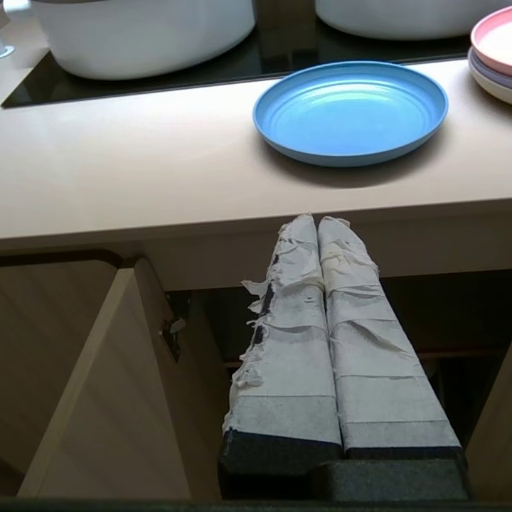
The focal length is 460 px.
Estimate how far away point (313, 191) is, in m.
0.42
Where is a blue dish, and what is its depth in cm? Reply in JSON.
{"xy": [348, 114], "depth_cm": 50.0}
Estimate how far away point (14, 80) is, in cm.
69.6
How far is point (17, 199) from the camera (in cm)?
47.1
